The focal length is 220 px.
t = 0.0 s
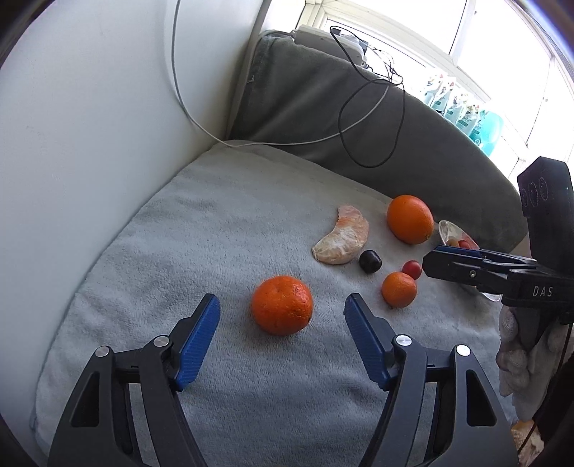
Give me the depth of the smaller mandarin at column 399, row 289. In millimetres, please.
It's roughly 181 millimetres from the lens.

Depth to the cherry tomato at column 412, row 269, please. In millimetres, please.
Roughly 216 millimetres from the viewpoint.

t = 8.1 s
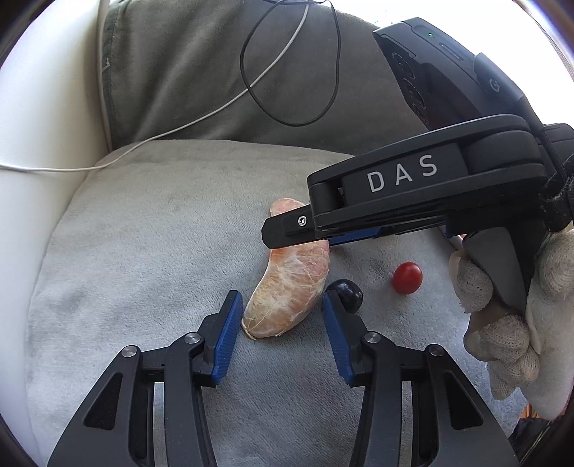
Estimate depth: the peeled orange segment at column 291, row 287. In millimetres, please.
Around 118 millimetres.

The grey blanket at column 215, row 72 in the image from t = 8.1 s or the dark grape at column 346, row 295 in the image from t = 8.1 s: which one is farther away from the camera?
The grey blanket is the more distant one.

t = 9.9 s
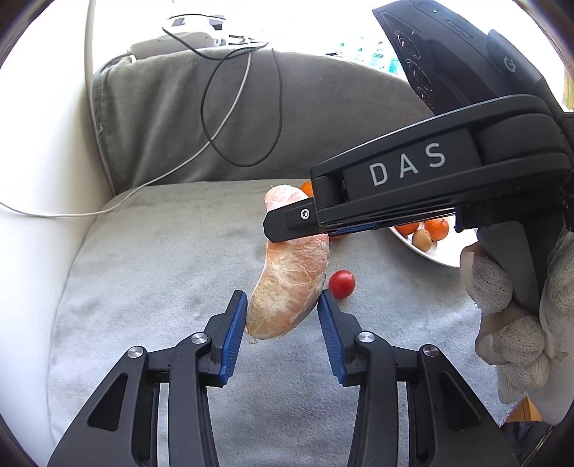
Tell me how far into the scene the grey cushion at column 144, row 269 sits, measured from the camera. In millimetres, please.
Roughly 184 millimetres.

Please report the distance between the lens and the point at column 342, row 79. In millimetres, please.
Depth: 241 millimetres.

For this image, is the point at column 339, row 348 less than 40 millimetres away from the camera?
No.

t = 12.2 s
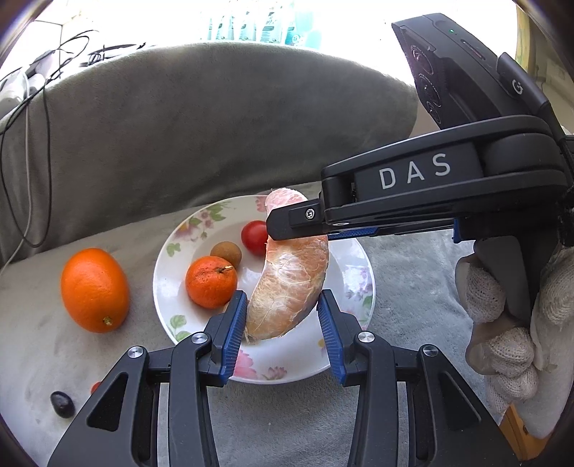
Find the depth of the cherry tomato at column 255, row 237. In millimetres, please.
Somewhere near 194 millimetres.

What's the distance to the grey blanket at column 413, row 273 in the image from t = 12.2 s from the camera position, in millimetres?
Roughly 217 millimetres.

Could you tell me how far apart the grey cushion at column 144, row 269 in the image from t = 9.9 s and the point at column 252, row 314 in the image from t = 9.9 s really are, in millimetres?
Approximately 139 millimetres.

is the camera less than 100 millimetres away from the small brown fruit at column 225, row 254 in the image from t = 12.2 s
No.

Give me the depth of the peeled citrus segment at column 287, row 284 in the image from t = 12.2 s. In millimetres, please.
Somewhere near 119 millimetres.

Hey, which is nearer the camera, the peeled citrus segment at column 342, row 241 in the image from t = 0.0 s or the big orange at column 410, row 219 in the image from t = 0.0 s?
The peeled citrus segment, by the look of it.

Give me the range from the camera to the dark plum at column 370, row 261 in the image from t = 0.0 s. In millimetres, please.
Maybe 209 millimetres.

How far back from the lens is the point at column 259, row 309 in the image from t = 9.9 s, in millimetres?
Approximately 114 millimetres.

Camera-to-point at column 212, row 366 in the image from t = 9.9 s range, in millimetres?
Around 66 millimetres.

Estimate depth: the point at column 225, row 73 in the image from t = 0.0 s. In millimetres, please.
I'd estimate 239 millimetres.

